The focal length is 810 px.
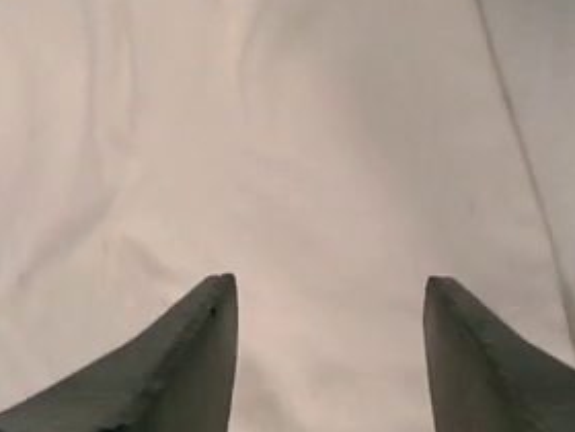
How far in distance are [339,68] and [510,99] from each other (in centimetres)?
5.3

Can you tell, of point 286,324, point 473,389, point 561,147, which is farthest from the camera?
point 286,324

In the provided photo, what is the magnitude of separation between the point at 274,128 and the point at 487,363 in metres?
0.177

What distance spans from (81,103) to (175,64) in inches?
2.13

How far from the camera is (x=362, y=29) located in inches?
9.05

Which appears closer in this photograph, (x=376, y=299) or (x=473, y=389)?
(x=473, y=389)

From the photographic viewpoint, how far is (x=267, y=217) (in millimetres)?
283

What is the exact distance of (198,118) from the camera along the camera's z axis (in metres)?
0.279

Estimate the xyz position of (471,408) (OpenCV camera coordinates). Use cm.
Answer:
(2.4, 2.5, 10.4)

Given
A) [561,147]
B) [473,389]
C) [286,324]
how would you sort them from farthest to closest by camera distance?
1. [286,324]
2. [561,147]
3. [473,389]

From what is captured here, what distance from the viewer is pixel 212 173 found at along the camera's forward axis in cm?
28.8

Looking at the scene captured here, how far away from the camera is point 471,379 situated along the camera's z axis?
104mm

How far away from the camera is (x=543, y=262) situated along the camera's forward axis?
23.0cm

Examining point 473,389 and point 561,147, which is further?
point 561,147

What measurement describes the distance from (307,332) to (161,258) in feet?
0.226

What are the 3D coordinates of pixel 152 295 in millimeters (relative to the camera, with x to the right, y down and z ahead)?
(-56, 33, 341)

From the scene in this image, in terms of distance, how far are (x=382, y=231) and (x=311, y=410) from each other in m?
0.095

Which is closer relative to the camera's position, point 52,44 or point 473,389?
point 473,389

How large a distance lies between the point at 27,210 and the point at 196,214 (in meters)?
0.103

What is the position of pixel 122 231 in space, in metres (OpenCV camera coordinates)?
(-0.067, 0.006, 0.332)

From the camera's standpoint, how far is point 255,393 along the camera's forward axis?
33.1 centimetres

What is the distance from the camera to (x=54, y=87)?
313mm

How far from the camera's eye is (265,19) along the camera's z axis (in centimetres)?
24.6
